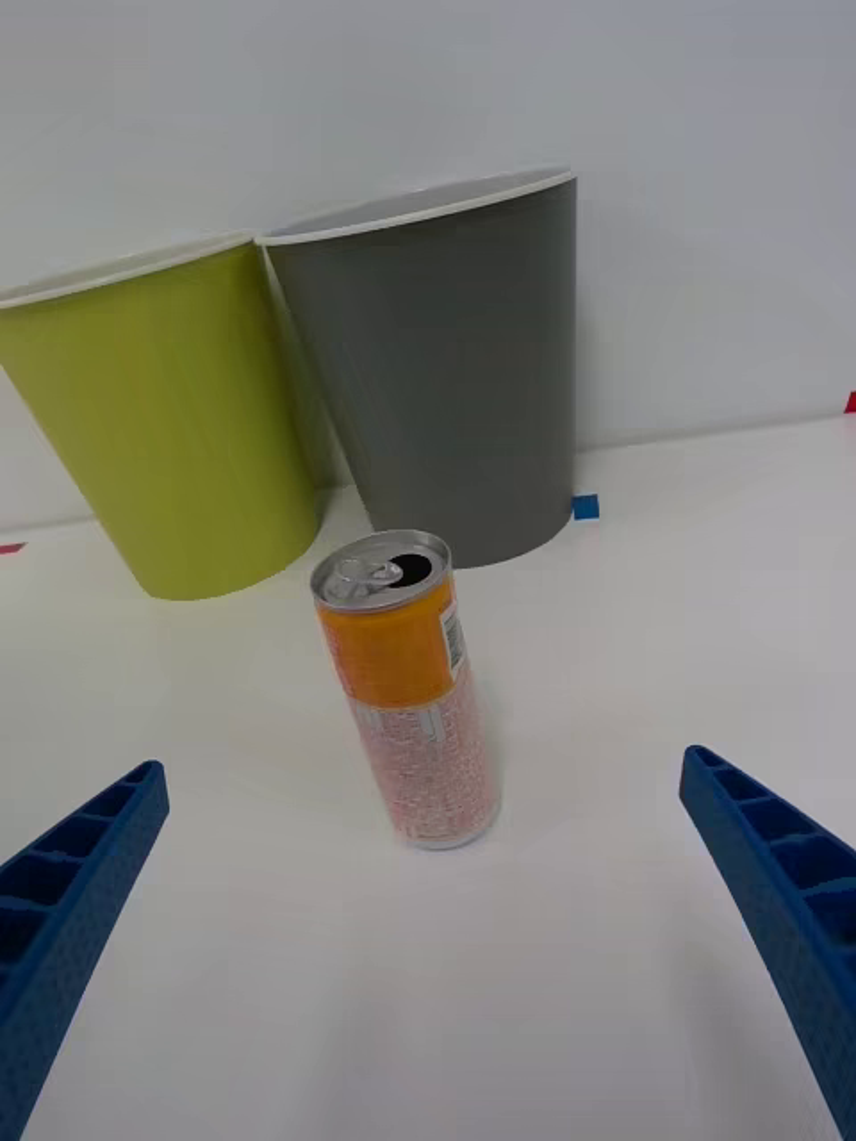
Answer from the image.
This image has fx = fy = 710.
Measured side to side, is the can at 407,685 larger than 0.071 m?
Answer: no
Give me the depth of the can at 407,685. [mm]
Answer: 251 mm
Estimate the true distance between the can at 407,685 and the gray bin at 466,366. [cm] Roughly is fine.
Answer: 23 cm
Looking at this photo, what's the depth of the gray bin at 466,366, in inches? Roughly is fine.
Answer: 16 in
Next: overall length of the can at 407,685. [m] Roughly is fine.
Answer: 0.14 m
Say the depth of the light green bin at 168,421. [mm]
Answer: 452 mm
